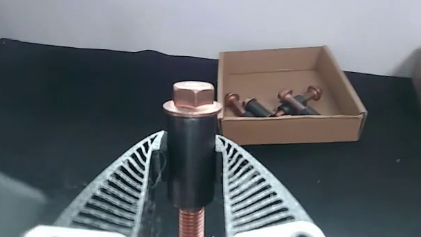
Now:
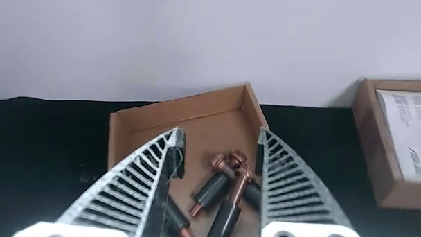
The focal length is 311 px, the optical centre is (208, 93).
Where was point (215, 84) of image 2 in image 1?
[298, 45]
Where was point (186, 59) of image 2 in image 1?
[281, 19]
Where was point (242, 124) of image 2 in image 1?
[316, 76]
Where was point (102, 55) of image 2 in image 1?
[222, 12]
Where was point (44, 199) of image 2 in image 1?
[162, 103]
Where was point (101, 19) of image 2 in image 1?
out of view
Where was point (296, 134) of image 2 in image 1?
[360, 89]
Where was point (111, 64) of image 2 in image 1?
[226, 20]
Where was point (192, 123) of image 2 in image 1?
[275, 73]
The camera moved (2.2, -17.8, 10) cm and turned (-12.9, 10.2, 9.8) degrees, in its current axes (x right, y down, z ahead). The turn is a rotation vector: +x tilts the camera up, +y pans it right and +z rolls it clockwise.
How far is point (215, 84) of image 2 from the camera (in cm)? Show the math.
In image 1: (298, 45)
Lens distortion: small
Without the rotation = (298, 45) rotated by (12.9, -10.2, -9.8) degrees = (229, -38)
Parallax in y = -38 - 84 = -122 px
Pixels from centre = -38 - 93 = -131 px
Depth = (focal length * move down - pixels from centre * move ahead) / parallax = (311 * (-17.8) - (-131) * 10) / (-122) = (-5535.8 - (-1310)) / (-122) = -4225.8 / (-122) = 34.6 cm
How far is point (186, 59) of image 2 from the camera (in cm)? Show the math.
In image 1: (281, 19)
Lens distortion: small
Without the rotation = (281, 19) rotated by (12.9, -10.2, -9.8) degrees = (208, -65)
Parallax in y = -65 - 59 = -124 px
Pixels from centre = -65 - 93 = -158 px
Depth = (focal length * move down - pixels from centre * move ahead) / parallax = (311 * (-17.8) - (-158) * 10) / (-124) = (-5535.8 - (-1580)) / (-124) = -3955.8 / (-124) = 31.9 cm
